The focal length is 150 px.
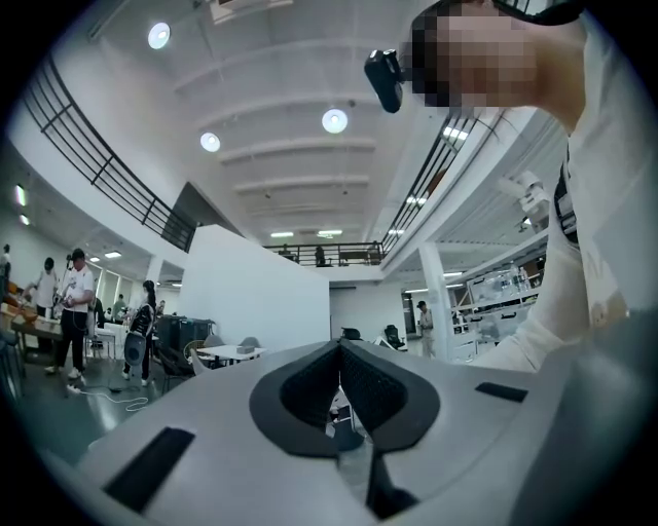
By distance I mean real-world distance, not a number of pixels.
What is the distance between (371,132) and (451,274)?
4789 millimetres

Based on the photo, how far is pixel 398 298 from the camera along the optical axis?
5.455m

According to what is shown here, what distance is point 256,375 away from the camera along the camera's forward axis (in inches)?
2.31

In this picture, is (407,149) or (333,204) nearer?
(407,149)

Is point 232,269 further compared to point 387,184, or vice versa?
point 387,184

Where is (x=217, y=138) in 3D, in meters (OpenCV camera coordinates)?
(-2.766, -3.043, 2.628)

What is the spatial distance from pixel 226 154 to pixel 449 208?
5.849 metres

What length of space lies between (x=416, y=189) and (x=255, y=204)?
5.786m

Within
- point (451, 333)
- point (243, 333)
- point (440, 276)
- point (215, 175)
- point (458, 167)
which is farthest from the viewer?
point (215, 175)

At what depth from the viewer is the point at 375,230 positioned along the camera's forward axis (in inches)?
231.89

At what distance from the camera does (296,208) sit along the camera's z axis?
6.004 m

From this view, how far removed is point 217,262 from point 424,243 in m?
4.732

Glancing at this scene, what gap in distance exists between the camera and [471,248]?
3204mm

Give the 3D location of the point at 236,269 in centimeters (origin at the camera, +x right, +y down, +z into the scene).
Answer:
(-228.2, 14.8, 340.2)

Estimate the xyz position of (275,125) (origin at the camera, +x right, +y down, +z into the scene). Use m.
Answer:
(-1.470, -3.576, 3.105)

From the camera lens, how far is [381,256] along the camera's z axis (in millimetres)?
5628

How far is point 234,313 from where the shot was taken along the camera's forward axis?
3052 mm

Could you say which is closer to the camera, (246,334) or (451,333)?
(451,333)

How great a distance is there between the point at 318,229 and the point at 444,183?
521.9 cm

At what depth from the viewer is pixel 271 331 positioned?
300.4cm

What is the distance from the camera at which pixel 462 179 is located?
4.985ft

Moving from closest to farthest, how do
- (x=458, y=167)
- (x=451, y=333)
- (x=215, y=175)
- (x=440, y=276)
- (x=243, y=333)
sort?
(x=458, y=167) < (x=451, y=333) < (x=440, y=276) < (x=243, y=333) < (x=215, y=175)

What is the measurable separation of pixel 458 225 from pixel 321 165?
4068mm
